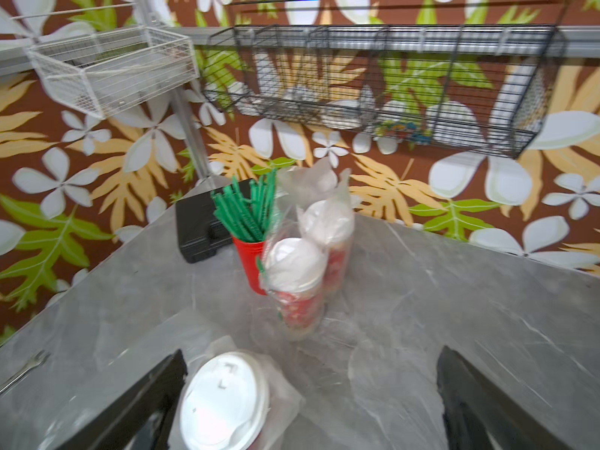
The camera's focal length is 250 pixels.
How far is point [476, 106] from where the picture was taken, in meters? Somewhere near 0.451 meters.
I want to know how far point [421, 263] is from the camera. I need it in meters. Close to 0.570 meters.
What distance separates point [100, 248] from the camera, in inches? I'd say 27.7 inches.
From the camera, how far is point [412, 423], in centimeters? Around 37.5 centimeters.
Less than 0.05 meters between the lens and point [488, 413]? No.
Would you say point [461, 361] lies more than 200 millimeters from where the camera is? No.
